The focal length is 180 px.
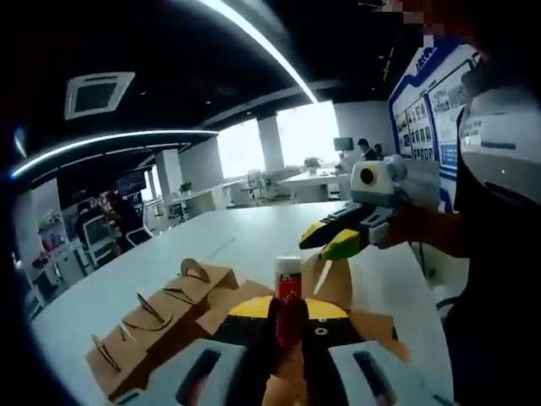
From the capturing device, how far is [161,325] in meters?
0.150

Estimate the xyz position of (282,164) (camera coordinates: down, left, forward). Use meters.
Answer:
(-1.468, 0.036, 4.729)

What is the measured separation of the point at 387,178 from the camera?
0.219 meters

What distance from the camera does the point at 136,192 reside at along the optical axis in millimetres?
2167

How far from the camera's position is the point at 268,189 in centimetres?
466.5

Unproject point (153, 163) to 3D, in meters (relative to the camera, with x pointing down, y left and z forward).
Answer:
(-1.894, 4.524, 4.752)

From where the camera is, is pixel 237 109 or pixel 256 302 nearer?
pixel 256 302

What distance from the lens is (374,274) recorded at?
0.317 metres

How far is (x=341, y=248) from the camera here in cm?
18.2

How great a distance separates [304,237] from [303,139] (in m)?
4.683

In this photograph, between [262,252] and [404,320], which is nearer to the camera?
[404,320]

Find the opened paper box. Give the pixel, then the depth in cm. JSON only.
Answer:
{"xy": [338, 283], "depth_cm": 19.8}

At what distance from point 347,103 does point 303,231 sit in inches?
183.36

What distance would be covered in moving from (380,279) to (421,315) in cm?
12.1

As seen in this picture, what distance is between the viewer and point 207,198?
3941mm

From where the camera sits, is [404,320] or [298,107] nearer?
[404,320]

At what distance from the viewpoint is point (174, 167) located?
16.357ft

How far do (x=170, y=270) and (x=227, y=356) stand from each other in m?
0.529
